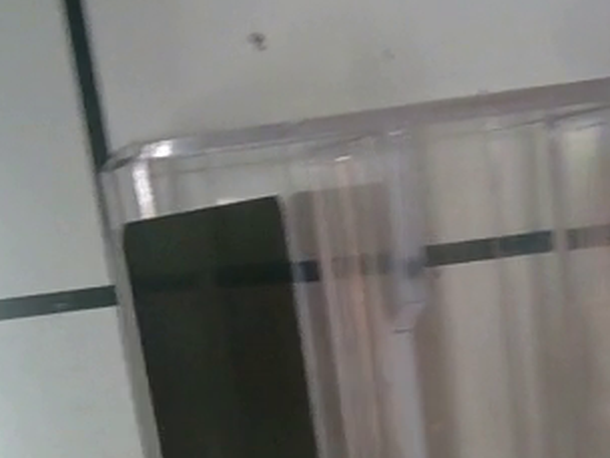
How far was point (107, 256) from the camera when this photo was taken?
15.1cm

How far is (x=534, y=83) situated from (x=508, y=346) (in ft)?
0.158

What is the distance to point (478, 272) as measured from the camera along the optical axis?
146mm

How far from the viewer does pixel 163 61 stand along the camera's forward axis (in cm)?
14.8

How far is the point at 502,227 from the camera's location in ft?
0.476

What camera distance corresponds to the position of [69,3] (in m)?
0.148

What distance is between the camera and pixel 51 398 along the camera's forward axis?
0.505 feet

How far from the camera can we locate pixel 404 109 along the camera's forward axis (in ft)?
0.476

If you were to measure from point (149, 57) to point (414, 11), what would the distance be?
0.048m

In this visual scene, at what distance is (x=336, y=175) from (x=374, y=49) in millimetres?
23

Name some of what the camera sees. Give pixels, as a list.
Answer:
- clear plastic tray [574,338]

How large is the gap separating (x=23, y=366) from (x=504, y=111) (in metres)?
0.102

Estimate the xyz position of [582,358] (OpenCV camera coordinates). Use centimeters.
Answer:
(5.3, 2.4, 14.6)

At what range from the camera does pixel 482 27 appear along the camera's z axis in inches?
5.63

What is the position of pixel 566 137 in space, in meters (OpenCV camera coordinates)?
(0.048, -0.017, 0.143)
